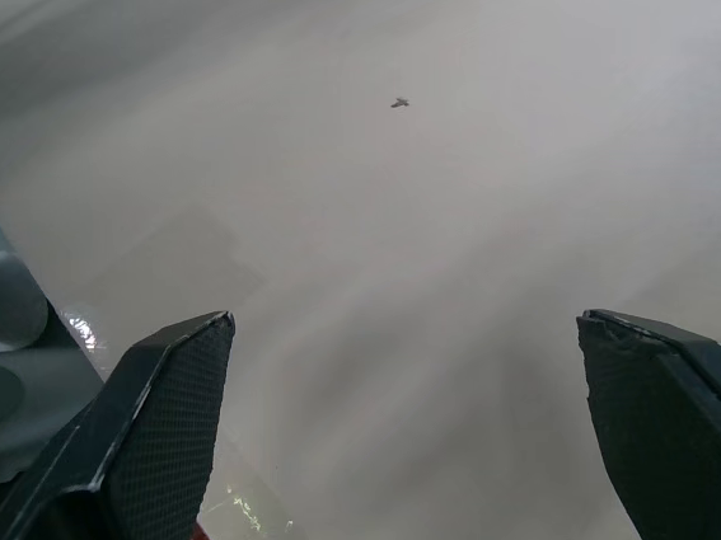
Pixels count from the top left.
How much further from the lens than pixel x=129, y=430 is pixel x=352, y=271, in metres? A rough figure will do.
Pixel x=352, y=271 is farther by 0.12 metres.

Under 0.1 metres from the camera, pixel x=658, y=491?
yes

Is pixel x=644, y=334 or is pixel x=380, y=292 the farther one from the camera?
Pixel x=380, y=292 is more distant.

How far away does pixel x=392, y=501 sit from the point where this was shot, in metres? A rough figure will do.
0.13 metres from the camera.

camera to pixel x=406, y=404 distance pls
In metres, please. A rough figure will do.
Its depth is about 0.15 metres.

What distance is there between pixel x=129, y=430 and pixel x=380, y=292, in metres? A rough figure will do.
My estimate is 0.12 metres.

